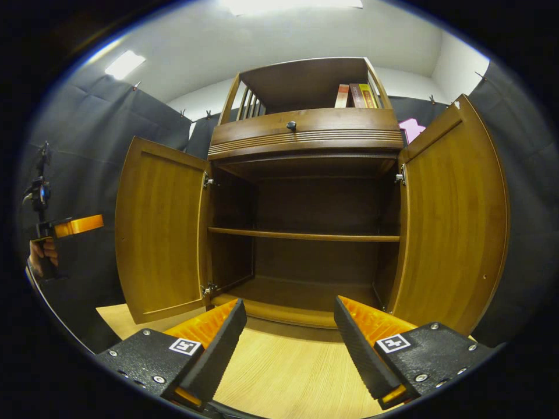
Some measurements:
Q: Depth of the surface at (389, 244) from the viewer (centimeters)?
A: The depth is 49.1 cm.
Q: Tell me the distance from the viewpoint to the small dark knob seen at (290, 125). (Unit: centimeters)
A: About 45.8 cm.
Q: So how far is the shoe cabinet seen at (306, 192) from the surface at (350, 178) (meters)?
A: My estimate is 0.205 m.
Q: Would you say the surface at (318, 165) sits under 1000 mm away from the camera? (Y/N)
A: Y.
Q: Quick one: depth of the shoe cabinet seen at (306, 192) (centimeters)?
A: I'd say 81.4 cm.
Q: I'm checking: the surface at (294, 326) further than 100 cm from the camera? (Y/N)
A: N.
